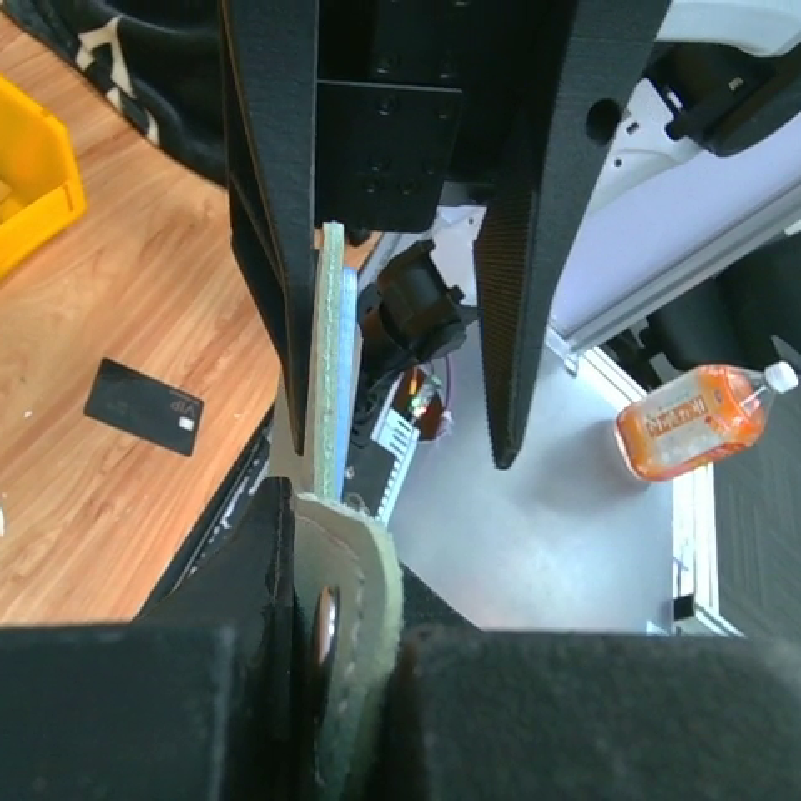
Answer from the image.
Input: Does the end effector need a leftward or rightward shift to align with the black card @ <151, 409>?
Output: left
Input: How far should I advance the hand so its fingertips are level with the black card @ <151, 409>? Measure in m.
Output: about 0.263 m
